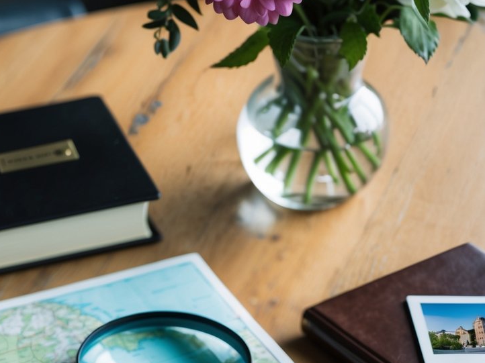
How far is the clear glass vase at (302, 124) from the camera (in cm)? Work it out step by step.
Edge pixels: (309, 37), (309, 211)
Actual span ≈ 20.8 cm
Span in the image = 211 - 37 = 174 px
Focal length ≈ 910 px
Distance from the camera = focal length * actual span / span in the image = 910 * 20.8 / 174 = 108.8 cm
